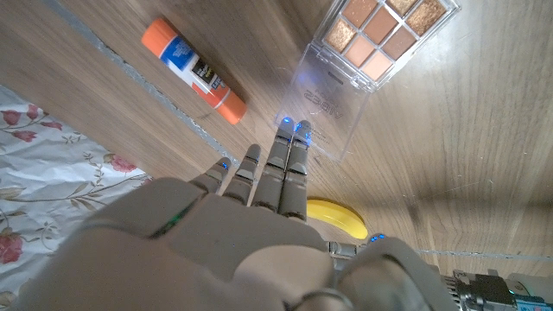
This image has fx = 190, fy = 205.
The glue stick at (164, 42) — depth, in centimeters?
Roughly 17.0 cm
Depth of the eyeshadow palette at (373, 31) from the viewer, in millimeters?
Roughly 146 mm
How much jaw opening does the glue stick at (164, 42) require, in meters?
Roughly 0.024 m
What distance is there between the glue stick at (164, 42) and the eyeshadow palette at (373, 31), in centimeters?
Roughly 17.4 cm
